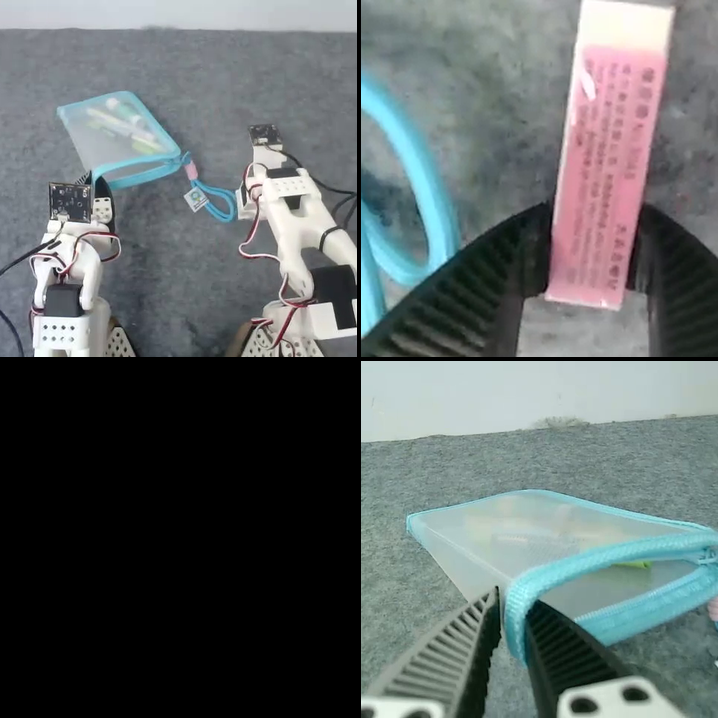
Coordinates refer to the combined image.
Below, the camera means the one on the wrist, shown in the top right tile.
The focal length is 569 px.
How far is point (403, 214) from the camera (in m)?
0.125
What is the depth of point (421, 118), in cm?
11.9
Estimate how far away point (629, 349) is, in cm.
13.3
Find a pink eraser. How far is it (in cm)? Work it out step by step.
Location: (608, 167)
Opposite edges: (562, 146), (649, 158)
Apparent span = √((649 - 562)² + (158 - 146)²) = 88 px
Real span ≈ 1.6 cm
Distance from the camera = focal length · real span / apparent span = 569 · 1.6 / 88 = 10.3 cm
